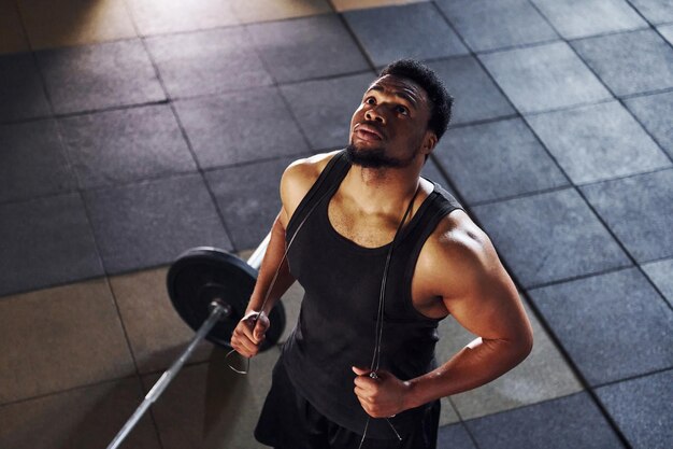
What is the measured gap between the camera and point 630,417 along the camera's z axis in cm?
378

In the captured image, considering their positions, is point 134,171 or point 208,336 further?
point 134,171

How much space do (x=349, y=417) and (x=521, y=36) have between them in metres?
3.64

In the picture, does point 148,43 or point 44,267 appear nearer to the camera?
point 44,267

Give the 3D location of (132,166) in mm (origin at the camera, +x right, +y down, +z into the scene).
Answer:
(-927, -264, 4570)

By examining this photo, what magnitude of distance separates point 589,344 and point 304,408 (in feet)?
5.66

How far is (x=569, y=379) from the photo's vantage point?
3891 millimetres

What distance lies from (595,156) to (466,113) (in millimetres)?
678

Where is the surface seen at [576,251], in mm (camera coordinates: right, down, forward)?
(1057, 118, 4422)

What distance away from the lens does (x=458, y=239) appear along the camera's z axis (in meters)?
2.28

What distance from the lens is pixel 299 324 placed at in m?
2.66

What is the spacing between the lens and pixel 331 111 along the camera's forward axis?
5012mm

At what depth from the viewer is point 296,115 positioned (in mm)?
4961

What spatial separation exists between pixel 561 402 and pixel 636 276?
830 millimetres

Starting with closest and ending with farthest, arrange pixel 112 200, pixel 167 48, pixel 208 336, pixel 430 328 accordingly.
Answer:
pixel 430 328 → pixel 208 336 → pixel 112 200 → pixel 167 48

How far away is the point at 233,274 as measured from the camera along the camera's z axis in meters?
3.37

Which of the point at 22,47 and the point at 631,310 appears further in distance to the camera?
the point at 22,47

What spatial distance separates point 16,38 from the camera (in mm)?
5223

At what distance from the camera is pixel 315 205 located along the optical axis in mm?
2447

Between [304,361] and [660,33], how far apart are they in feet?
13.4

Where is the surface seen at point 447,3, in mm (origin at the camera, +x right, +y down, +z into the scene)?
(656, -1300, 5926)

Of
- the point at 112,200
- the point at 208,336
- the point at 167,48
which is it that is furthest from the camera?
the point at 167,48

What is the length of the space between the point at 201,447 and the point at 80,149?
1725 millimetres
